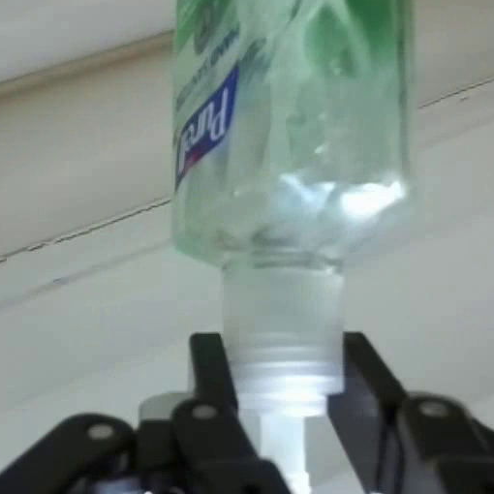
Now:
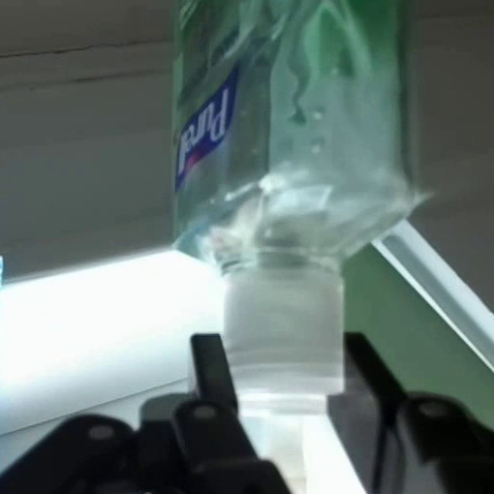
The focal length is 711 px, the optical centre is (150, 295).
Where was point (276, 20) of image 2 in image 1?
moved
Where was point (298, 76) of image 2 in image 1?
moved
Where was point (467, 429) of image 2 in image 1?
on the gripper
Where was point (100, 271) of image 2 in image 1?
out of view
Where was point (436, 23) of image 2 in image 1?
out of view
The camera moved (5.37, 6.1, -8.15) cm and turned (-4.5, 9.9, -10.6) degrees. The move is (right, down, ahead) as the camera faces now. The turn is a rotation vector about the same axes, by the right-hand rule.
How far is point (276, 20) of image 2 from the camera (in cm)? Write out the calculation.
Same point in image 1: it moved, so can't triangulate
Depth by eye ≈ 13.8 cm
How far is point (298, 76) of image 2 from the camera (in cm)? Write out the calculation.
Same point in image 1: it moved, so can't triangulate
Depth by eye ≈ 13.6 cm
